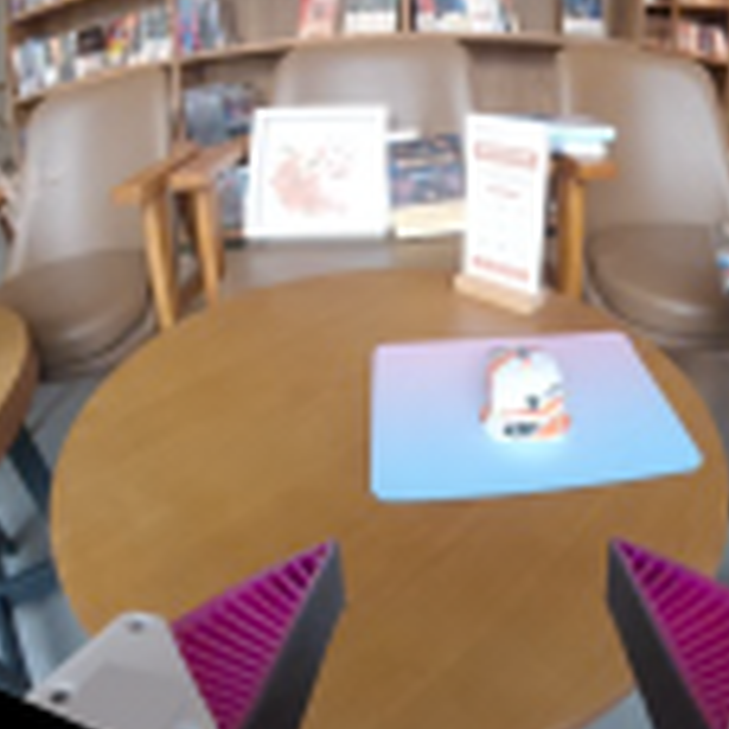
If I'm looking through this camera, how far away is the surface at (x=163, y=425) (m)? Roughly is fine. Roughly 0.49m.
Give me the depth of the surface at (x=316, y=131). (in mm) Around 1073mm.
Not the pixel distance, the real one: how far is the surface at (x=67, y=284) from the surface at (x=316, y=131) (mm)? About 610mm apart.
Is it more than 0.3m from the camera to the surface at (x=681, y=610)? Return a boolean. False
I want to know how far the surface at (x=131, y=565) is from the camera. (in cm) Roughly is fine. It's 36cm away.
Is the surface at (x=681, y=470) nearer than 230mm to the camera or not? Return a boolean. False
